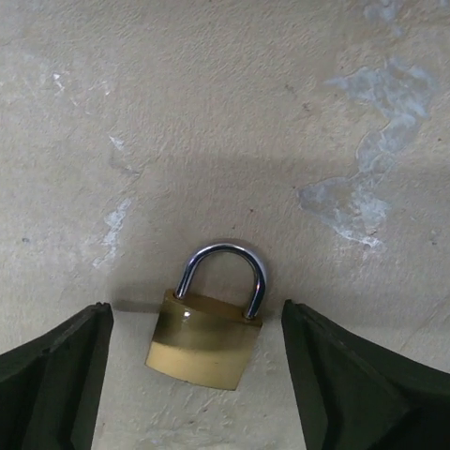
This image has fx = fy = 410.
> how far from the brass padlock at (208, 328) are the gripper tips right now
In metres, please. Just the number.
0.010
